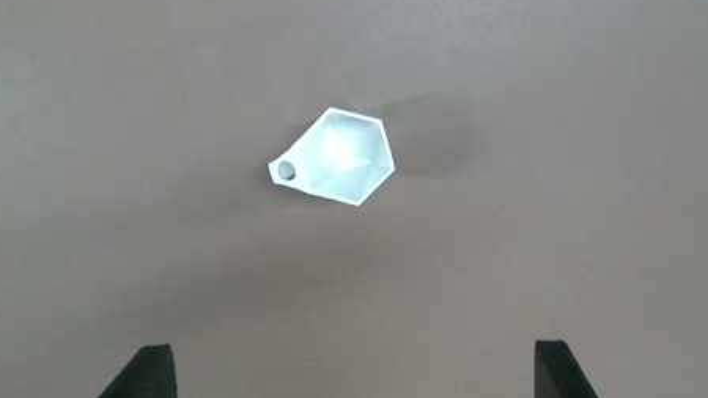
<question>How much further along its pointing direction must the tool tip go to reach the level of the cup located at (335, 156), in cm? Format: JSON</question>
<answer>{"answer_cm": 43.2}</answer>
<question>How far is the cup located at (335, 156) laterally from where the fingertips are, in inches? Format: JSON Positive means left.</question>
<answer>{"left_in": 1.7}</answer>
